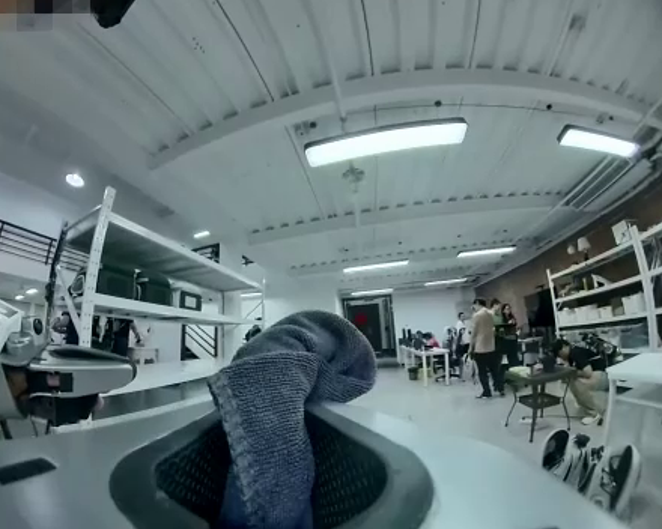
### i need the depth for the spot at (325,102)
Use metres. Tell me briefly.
1.39 m or so.

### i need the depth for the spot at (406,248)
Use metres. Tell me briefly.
4.88 m or so.

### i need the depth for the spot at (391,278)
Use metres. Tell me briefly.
6.23 m or so.

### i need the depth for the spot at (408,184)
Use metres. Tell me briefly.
2.75 m or so.

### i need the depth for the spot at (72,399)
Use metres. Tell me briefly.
0.10 m or so.

